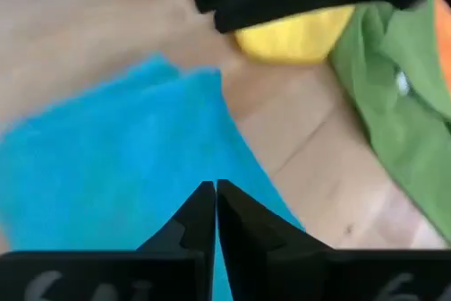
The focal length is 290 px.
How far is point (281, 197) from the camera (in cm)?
21.2
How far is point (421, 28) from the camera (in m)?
0.302
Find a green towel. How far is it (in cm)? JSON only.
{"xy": [415, 123], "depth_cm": 27.6}
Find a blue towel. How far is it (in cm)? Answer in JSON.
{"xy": [89, 174], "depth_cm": 16.4}
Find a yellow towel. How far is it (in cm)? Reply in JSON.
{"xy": [294, 39], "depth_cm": 25.3}
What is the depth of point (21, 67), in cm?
16.6
